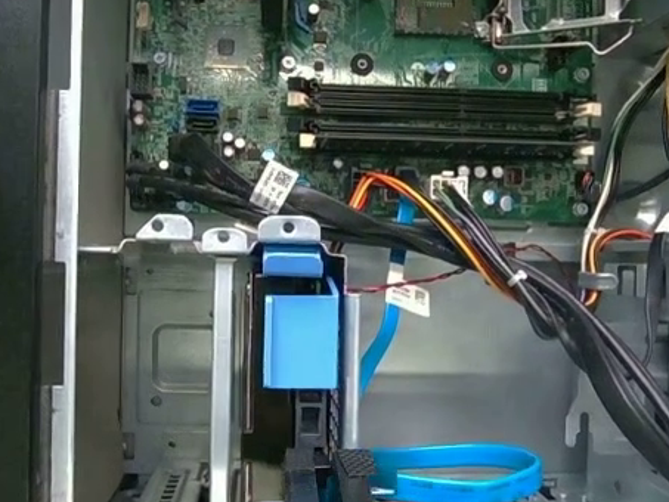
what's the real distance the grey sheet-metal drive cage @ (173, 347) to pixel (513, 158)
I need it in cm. 20.5 centimetres.
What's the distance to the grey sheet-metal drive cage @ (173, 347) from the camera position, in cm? 30.8 centimetres.
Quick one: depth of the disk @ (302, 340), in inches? 6.4 inches.
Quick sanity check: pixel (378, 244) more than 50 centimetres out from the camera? No.
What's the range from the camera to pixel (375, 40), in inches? 12.2 inches.
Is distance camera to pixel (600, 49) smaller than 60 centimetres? Yes.
